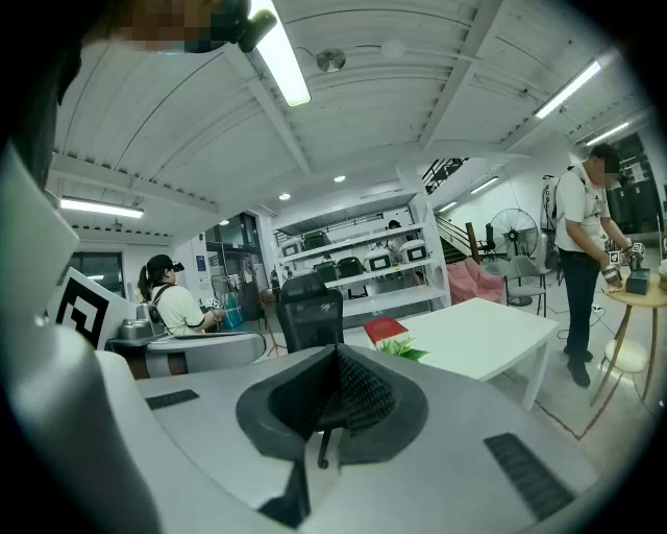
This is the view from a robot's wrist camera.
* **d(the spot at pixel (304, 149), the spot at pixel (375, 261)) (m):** 1.81
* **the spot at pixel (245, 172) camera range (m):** 1.94
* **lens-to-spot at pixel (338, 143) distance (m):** 1.88
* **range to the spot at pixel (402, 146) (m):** 2.03
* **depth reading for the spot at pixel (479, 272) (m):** 1.72
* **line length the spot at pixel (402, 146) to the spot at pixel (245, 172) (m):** 2.49
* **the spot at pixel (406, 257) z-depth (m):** 1.70
